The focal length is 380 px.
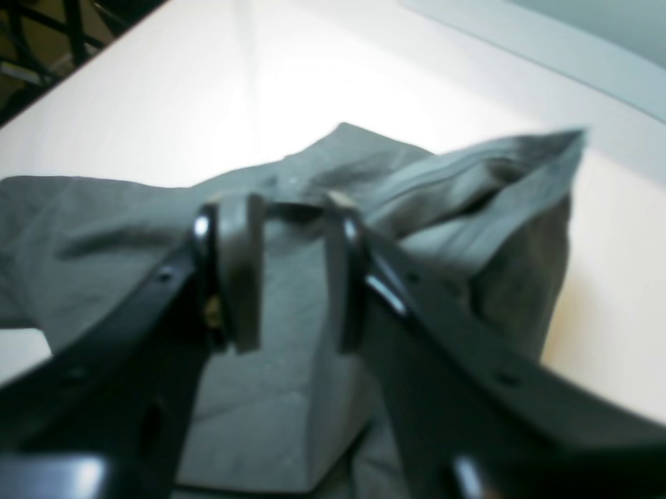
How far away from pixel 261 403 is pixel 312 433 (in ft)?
0.138

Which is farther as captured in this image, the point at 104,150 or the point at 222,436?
the point at 104,150

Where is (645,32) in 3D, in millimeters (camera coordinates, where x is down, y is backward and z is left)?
(-192, -362, -274)

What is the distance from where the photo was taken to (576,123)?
356 millimetres

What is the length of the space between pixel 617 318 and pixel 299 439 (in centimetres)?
23.9

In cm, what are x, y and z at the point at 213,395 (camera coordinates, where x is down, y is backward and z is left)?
(10.9, -27.5, 9.0)

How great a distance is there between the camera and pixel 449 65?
39.7cm

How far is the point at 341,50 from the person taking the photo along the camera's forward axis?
0.419 m

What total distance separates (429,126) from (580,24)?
0.186 metres

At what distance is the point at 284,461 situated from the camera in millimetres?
259

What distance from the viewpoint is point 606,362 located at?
0.904ft

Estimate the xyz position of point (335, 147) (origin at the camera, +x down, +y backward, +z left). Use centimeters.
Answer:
(-9.4, -35.3, -0.1)

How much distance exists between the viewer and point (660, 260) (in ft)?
0.996

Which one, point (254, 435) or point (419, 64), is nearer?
point (254, 435)

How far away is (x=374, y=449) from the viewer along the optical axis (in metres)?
0.247

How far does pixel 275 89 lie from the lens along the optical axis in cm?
40.2

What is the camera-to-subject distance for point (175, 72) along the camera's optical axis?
0.428 metres

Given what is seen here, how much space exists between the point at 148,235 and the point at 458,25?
0.386 metres

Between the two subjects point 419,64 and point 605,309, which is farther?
point 419,64

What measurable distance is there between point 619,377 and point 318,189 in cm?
24.8

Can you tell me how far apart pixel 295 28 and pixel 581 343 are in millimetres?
419
